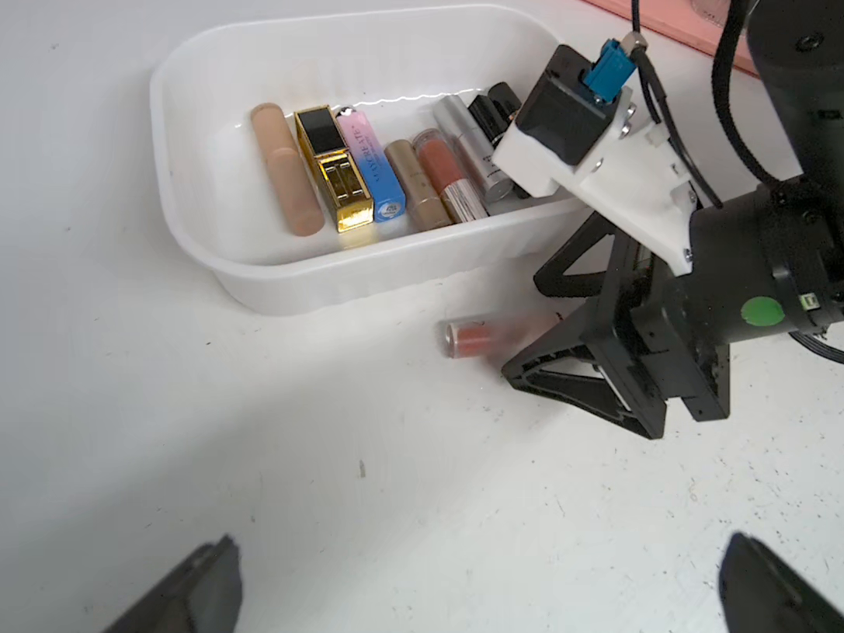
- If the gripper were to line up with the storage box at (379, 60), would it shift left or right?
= left
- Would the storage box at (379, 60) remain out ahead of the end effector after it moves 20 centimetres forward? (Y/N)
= Y
